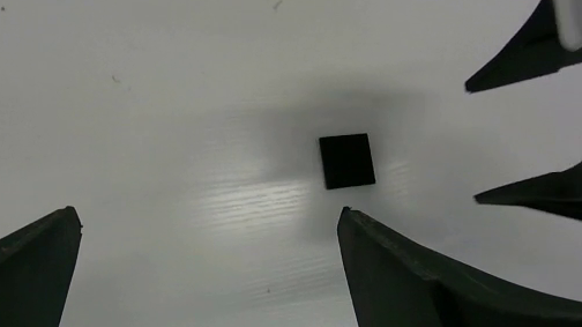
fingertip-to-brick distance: 0.29m
